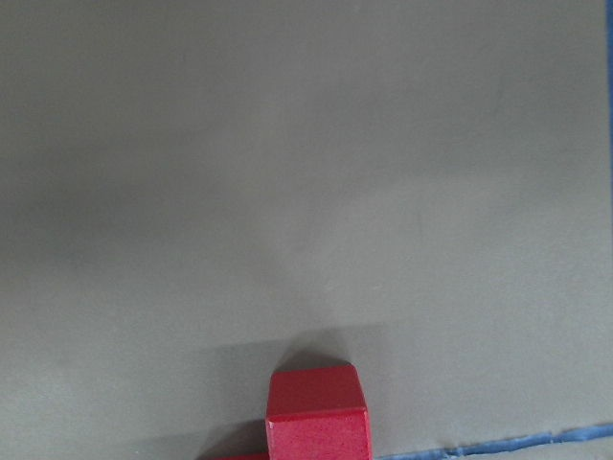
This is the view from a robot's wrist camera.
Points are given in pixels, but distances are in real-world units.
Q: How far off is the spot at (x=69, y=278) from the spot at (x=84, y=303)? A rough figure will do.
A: approximately 2 cm
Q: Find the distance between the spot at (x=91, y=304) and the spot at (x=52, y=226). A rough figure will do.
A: approximately 6 cm
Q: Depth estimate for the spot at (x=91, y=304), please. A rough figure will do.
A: approximately 30 cm
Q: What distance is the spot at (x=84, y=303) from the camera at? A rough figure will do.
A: approximately 30 cm
